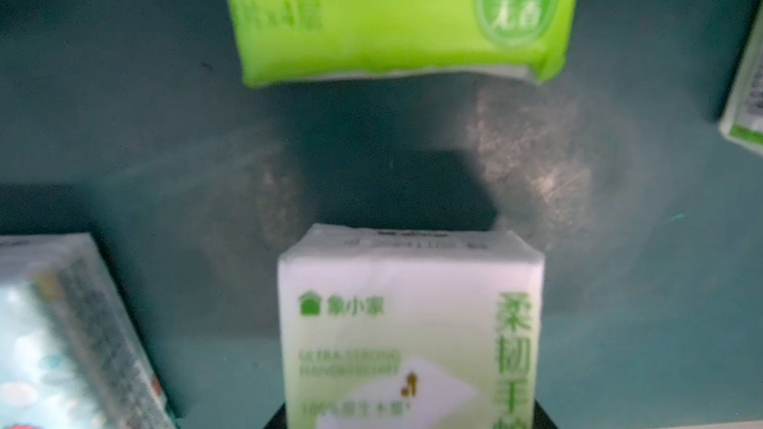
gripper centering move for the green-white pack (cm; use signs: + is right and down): [-0.1, -3.2]
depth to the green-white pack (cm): 6.7
